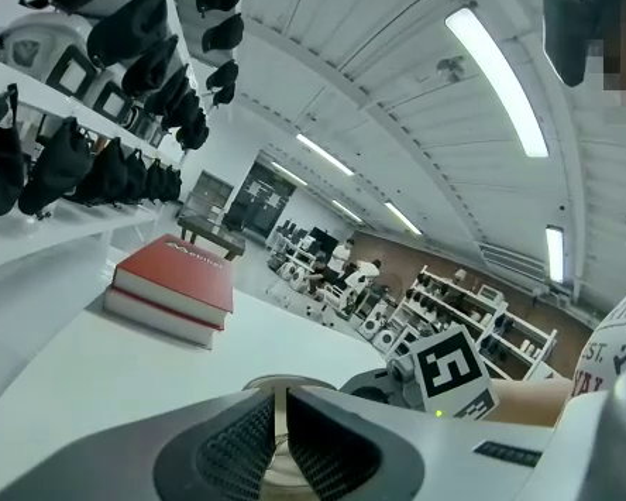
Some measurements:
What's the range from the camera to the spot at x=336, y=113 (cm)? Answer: about 305.0 cm
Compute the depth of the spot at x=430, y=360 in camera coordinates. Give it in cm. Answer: about 18.5 cm
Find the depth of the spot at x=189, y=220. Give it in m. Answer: about 1.624 m
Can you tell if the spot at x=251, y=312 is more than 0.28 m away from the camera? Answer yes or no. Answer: yes
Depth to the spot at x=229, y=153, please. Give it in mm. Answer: about 4292 mm
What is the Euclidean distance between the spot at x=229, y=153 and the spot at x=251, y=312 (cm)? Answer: about 475.1 cm
